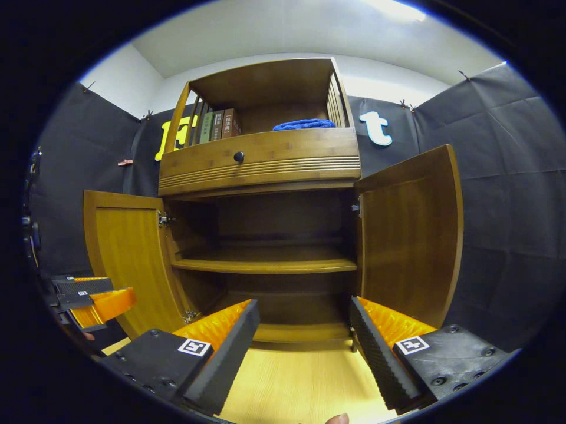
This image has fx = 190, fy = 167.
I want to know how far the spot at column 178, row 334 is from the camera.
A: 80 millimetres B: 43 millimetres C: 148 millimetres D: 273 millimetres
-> A
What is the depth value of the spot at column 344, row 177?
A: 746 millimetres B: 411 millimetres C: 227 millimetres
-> B
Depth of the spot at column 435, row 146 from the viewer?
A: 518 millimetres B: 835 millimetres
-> B
